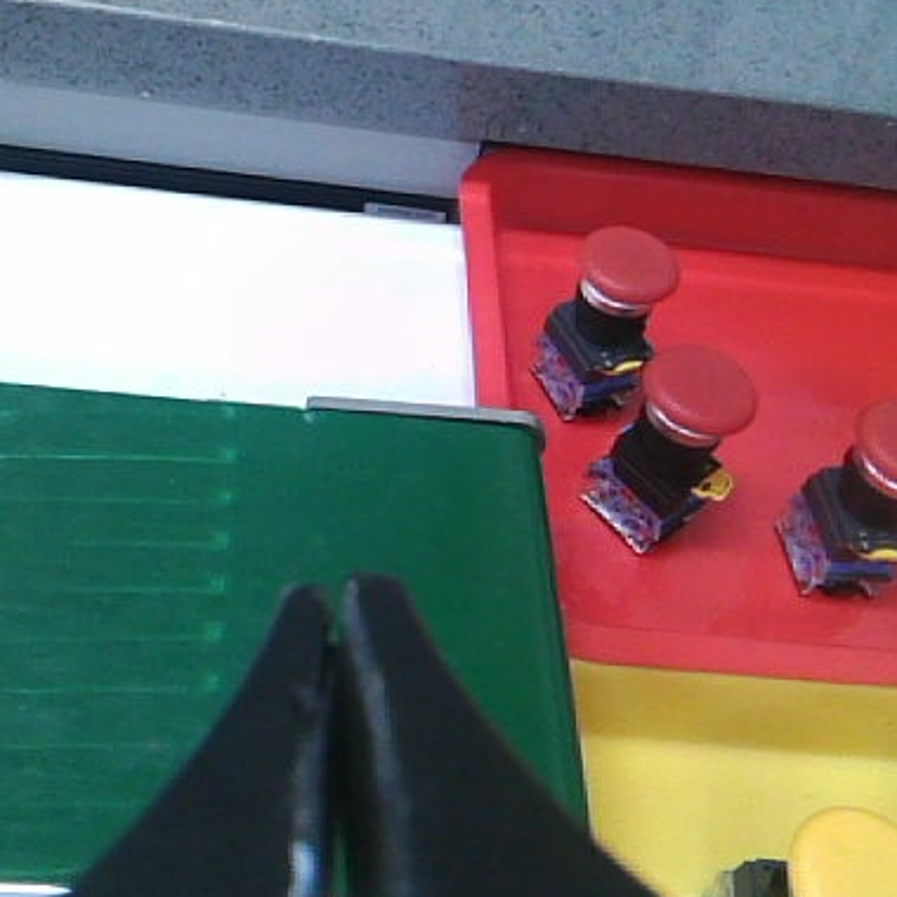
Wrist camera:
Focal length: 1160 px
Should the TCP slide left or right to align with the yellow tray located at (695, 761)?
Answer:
Right for the yellow tray located at (695, 761).
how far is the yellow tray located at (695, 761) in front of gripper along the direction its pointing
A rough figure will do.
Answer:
Close to 8 inches.
